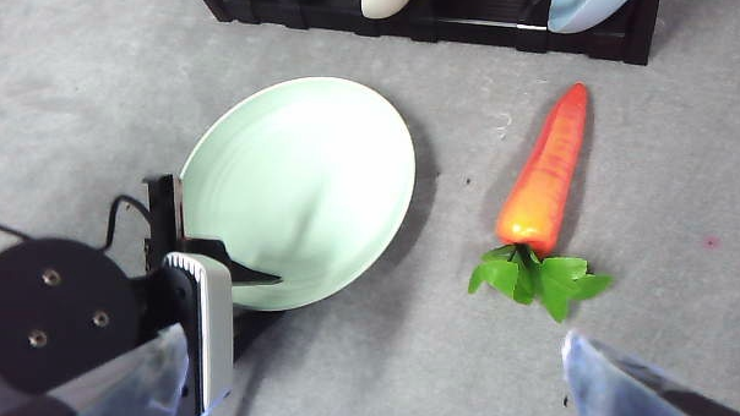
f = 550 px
Laterally, the rack at pixel <468, 4> lies away from the gripper tips by 75 millimeters to the right.
The lateral correction needed for the cream plate at pixel <303, 180> is to the left.
For the fingertips to be even with the cream plate at pixel <303, 180>, the arm must advance 324 millimeters.
